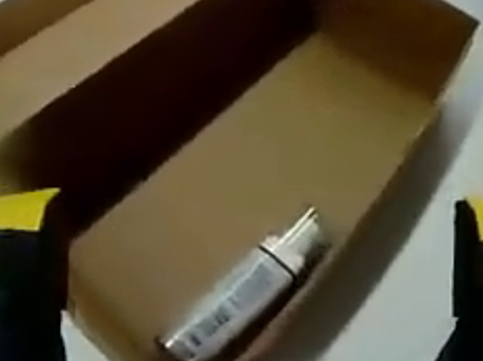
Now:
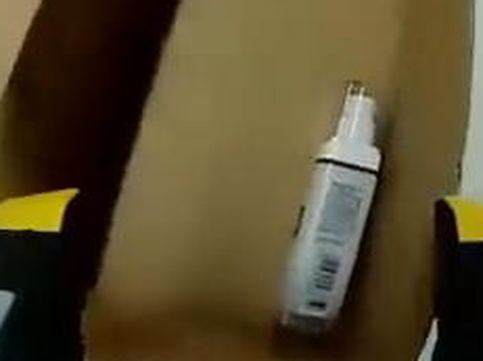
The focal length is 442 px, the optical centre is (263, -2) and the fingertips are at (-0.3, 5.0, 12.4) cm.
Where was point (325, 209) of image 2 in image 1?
[246, 280]
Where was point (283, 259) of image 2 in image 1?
[193, 298]
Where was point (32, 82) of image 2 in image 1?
[70, 122]
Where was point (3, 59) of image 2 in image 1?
[54, 91]
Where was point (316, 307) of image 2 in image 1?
[194, 342]
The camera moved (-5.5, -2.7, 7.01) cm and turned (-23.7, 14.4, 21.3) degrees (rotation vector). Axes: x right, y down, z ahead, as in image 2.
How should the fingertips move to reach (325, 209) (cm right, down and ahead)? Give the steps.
Same point in image 1: (246, 280)
Lens distortion: too large to triangulate
Estimated depth ≈ 17.2 cm
Right of the camera ≈ 2.6 cm
Down from the camera ≈ 9.0 cm
From the fingertips = (right, down, depth) − fingertips = (2.6, 9.0, 17.2) − (-0.3, 5.0, 12.4) = (2.9, 4.0, 4.8) cm
If I closed now, would that point be between the fingertips? no
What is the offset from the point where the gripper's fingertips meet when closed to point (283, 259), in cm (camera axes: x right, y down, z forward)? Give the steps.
Same point in image 1: (193, 298)
Lens distortion: too large to triangulate
Estimated depth ≈ 18.3 cm
Right of the camera ≈ 0.9 cm
Down from the camera ≈ 12.4 cm
From the fingertips = (right, down, depth) − fingertips = (0.9, 12.4, 18.3) − (-0.3, 5.0, 12.4) = (1.2, 7.4, 5.9) cm
If I closed now, would that point be between the fingertips? no
